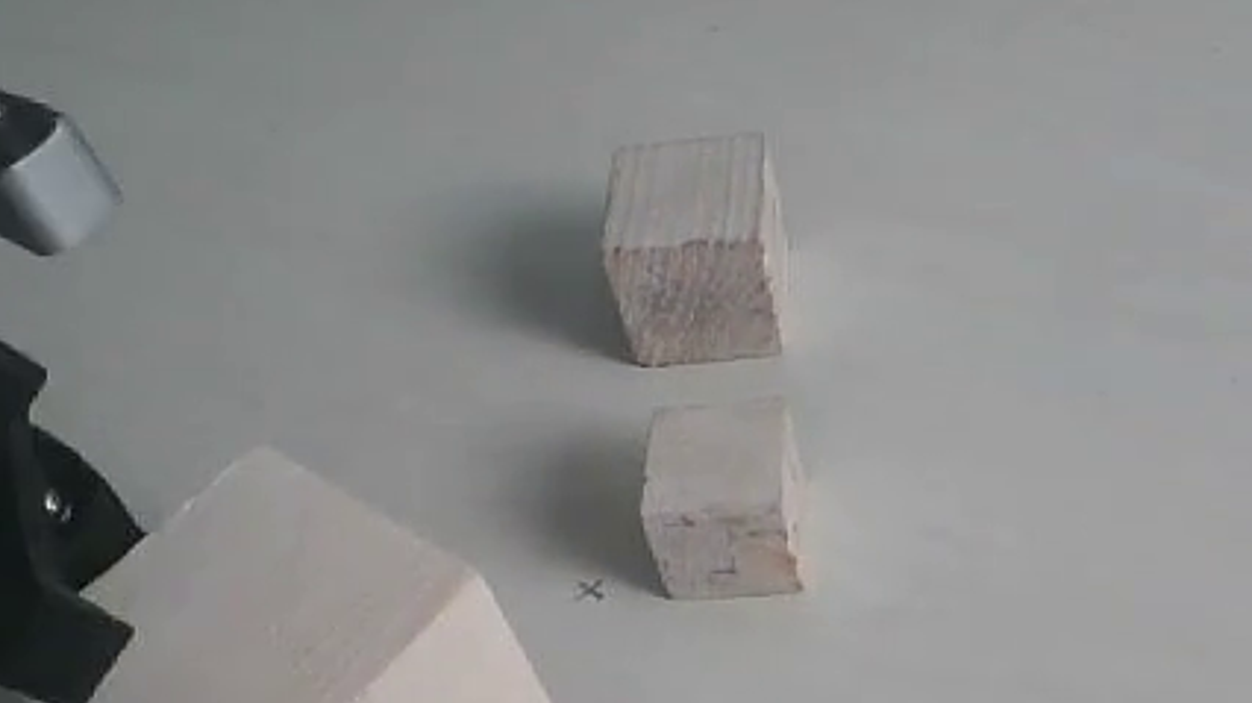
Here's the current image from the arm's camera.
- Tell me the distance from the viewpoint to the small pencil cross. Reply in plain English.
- Its depth is about 42.3 centimeters.
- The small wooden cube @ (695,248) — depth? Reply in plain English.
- Its depth is about 42.9 centimeters.
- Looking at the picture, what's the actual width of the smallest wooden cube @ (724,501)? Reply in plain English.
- Something like 4.3 centimeters.
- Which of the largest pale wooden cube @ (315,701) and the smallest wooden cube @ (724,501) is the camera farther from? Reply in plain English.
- The smallest wooden cube is further.
